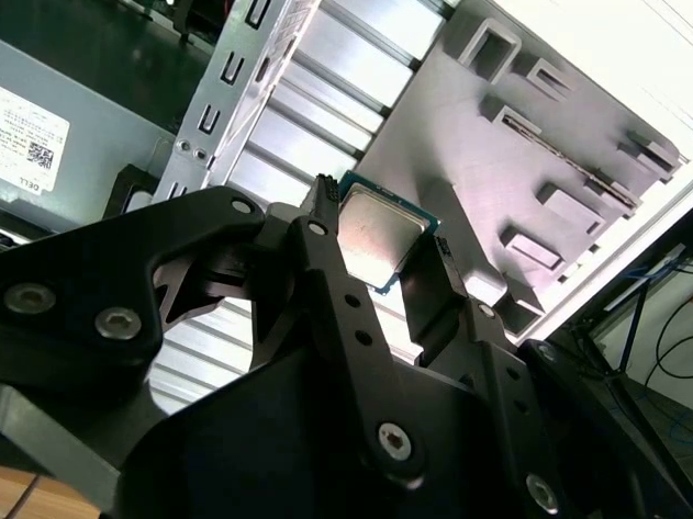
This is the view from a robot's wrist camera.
The distance between the lens and the cpu at (378, 236) is 15.0 cm.
Pixel (611, 123) lies at roughly 33.2 cm from the camera.
From the camera's viewpoint, the farther of pixel (306, 261) and pixel (300, 428) is pixel (306, 261).
Pixel (391, 53) is at a depth of 31.2 cm.
Pixel (357, 360) is at a depth of 7.4 cm.
Looking through the camera, pixel (673, 416) is about 169.3 cm away.
The actual distance between the cpu at (378, 236) and pixel (306, 261) is close to 5.8 cm.
